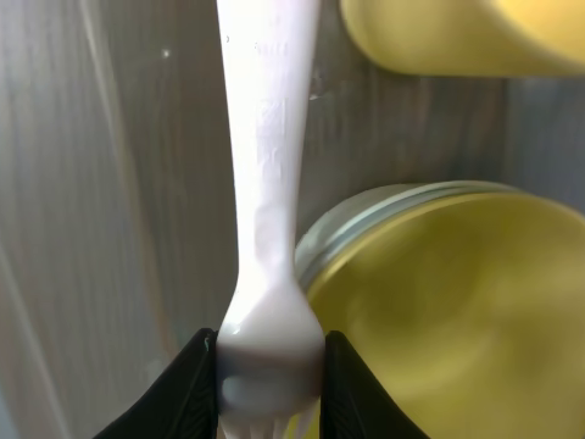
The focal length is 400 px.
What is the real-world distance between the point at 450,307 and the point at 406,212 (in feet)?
0.255

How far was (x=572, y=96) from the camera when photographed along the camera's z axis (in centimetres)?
18.2

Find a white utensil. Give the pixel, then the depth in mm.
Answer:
[263,145], 74 mm

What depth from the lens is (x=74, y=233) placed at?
15.6 centimetres

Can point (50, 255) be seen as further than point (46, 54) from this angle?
Yes

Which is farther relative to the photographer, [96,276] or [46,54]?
[96,276]

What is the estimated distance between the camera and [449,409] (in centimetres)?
17.3

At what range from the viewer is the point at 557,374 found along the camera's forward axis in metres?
0.155

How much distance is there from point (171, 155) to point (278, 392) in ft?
0.341

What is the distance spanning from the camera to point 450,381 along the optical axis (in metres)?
0.177

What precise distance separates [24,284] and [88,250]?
31 mm

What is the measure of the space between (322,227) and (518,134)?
3.97 inches

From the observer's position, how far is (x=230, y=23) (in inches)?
2.60

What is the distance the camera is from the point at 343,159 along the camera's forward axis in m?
0.170

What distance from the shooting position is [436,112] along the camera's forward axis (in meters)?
0.172

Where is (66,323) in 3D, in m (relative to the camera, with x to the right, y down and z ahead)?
(-0.099, 0.046, 0.167)

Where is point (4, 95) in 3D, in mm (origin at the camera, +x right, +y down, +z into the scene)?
(-105, -45, 136)

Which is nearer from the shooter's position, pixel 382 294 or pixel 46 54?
pixel 46 54
